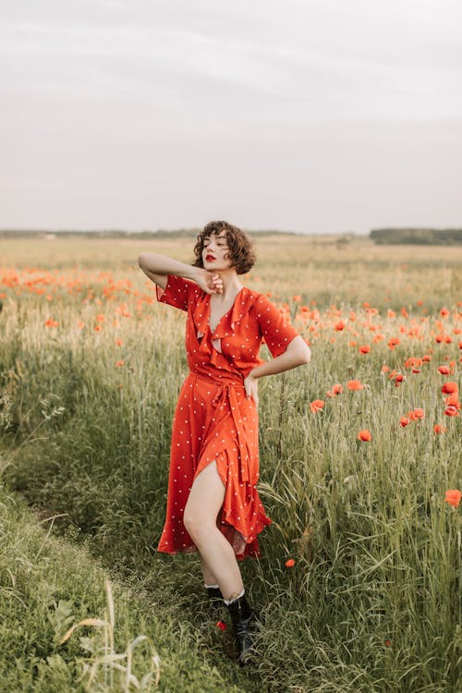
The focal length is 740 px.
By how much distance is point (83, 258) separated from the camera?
3275 cm

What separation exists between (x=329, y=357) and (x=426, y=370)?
99 cm

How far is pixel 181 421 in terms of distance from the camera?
12.1 feet

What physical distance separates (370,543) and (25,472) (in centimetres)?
323

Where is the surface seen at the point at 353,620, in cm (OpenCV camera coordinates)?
(52, 117, 315)

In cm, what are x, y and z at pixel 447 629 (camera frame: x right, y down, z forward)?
(85, 111, 289)

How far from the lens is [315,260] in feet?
102

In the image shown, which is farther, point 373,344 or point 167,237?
point 167,237

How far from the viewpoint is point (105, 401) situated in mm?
5738

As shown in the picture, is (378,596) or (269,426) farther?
(269,426)

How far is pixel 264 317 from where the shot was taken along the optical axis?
3.51 metres

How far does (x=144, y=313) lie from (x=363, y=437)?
6.55m

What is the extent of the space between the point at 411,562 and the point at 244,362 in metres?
1.19

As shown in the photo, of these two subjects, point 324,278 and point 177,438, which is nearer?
point 177,438

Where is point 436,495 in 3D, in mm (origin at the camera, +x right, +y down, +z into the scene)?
(891, 647, 3189)

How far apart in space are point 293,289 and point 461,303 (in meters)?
5.14

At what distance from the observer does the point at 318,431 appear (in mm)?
4098

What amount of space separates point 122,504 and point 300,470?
153 centimetres

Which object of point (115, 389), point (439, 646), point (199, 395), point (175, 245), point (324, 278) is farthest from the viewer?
point (175, 245)

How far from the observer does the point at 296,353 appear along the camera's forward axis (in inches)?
135

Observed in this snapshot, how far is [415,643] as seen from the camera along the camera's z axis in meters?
2.88

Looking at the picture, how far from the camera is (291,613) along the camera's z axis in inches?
132

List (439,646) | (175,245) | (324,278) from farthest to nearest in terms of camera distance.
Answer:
(175,245)
(324,278)
(439,646)
